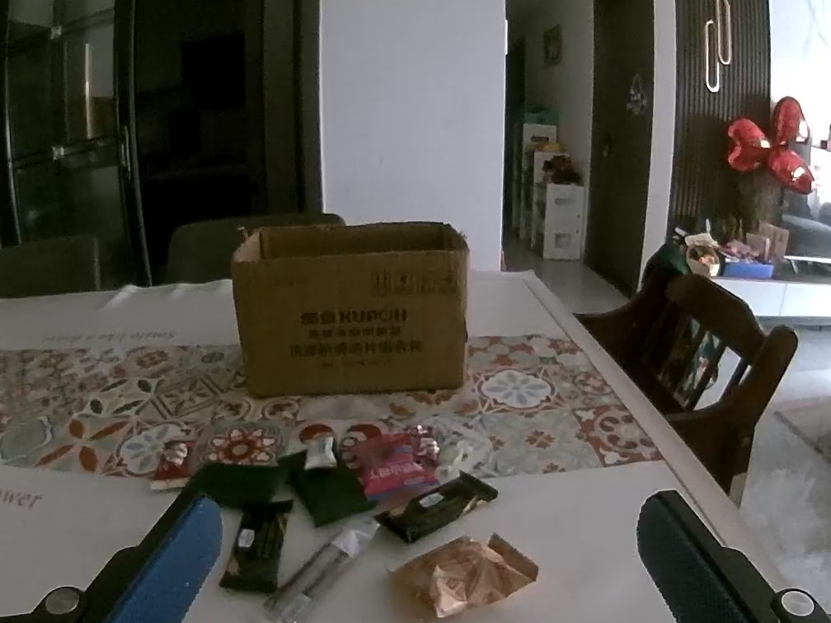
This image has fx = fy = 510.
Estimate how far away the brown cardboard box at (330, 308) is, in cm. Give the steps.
True size: about 22.7 cm
Opposite edges: (236, 312), (466, 304)
Apparent size = sqrt((466 - 236)^2 + (312 - 304)^2) = 230 px
Distance = focal length * true size / apparent size = 510 * 22.7 / 230 = 50.3 cm
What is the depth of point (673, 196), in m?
2.445
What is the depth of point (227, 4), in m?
1.447
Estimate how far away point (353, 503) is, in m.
0.361
